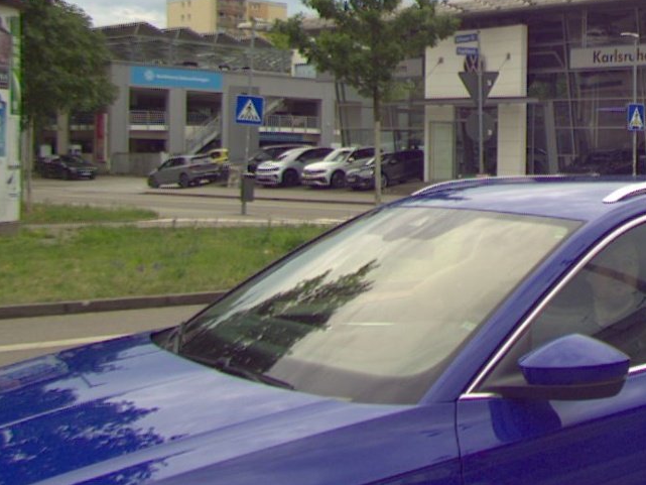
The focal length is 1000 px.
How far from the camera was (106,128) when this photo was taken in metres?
70.2

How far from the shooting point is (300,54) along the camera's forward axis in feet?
54.8

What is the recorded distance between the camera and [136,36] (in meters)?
72.4

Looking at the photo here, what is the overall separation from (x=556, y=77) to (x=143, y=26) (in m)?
39.3

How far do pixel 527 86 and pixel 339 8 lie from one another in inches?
893

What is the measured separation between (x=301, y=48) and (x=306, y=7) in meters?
0.86

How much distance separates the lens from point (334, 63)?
1656 centimetres

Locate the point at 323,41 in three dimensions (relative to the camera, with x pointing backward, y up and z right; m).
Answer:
(-15.92, 3.01, 0.04)

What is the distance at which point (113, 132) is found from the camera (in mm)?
70372

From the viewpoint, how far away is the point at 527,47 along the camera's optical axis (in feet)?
125

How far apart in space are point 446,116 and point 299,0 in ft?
80.8

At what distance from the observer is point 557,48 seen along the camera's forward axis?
38.6m

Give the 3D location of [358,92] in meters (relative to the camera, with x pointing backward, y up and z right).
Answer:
(-16.77, 2.39, 0.63)

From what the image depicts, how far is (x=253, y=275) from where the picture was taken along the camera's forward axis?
3603 mm

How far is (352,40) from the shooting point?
17.1m

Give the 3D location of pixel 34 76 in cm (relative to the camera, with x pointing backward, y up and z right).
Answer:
(-2499, 375, -643)
